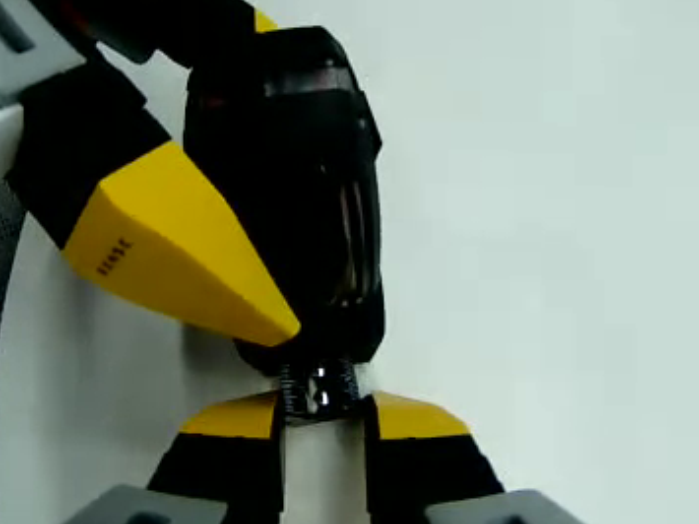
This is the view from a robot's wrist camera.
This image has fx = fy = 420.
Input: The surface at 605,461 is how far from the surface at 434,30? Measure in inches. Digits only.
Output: 10.0
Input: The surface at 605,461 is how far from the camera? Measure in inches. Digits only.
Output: 4.6
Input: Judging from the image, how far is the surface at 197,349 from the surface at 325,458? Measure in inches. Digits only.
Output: 2.3
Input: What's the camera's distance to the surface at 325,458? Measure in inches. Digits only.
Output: 4.9
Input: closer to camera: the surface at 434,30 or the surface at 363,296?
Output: surface at 363,296
